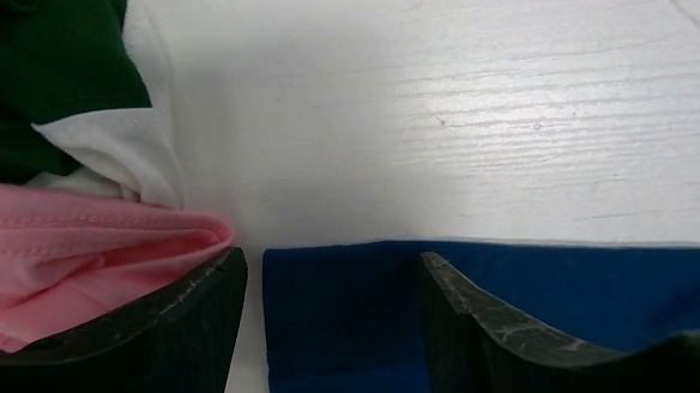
Q1. In the camera image, which side of the pink cloth at x=60, y=258 is the gripper on: left or right?
A1. Right.

Q2. In the wrist camera image, does the navy cloth at x=348, y=372 need to be moved right or left to be at the pink cloth at x=60, y=258?
A2. Left.

